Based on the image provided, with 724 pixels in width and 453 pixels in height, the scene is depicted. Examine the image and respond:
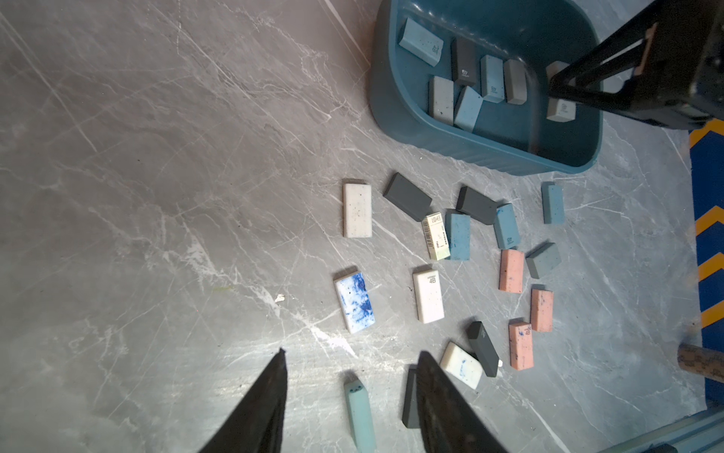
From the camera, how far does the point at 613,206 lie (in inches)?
14.54

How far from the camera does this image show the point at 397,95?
7.21 inches

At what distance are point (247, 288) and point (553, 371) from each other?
1.197ft

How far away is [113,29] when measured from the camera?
0.582ft

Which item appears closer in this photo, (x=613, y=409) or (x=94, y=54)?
(x=94, y=54)

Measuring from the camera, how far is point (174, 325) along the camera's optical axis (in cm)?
18.0

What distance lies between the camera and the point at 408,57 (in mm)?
255

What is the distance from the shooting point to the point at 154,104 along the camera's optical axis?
0.18 metres

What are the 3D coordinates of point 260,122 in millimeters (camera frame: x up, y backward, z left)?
(77, -208, 76)

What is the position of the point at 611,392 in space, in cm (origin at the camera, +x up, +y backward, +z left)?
(-21.6, -34.3, -35.0)

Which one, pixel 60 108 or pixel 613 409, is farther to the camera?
pixel 613 409

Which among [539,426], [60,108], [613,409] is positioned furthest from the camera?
[613,409]

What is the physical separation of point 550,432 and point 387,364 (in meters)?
0.24

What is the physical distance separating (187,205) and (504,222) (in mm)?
304

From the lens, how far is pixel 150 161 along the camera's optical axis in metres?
0.18

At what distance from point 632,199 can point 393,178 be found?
0.42 meters

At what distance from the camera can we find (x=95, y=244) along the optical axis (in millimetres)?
168
